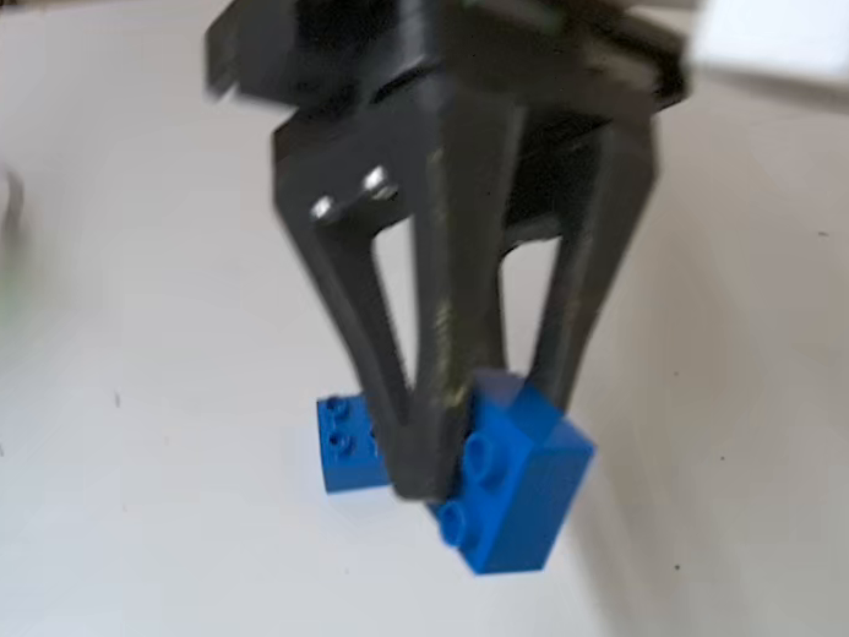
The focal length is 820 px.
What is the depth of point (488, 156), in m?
0.161
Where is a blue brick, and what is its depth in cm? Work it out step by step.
Location: (523, 455)
Edges: (485, 574), (540, 395)
Apparent span = sqrt((540 - 485)^2 + (574 - 395)^2) = 187 px
Real span ≈ 3.7 cm
Distance = focal length * real span / apparent span = 820 * 3.7 / 187 = 16.2 cm
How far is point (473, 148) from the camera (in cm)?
15.9
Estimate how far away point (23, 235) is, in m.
0.408
